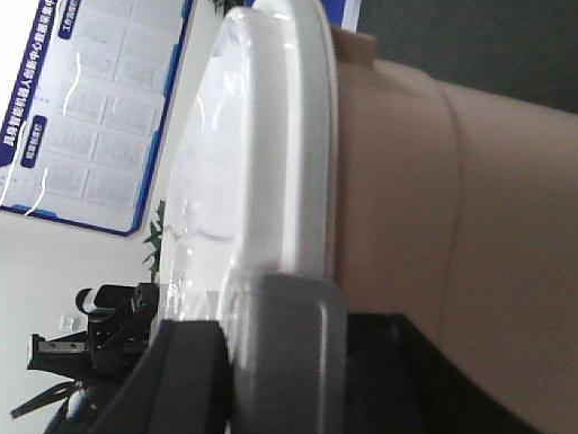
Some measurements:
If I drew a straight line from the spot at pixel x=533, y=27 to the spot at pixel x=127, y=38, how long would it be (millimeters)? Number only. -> 2573
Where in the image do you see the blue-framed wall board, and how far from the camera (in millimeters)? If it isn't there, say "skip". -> x=92, y=95, 2625 millimeters
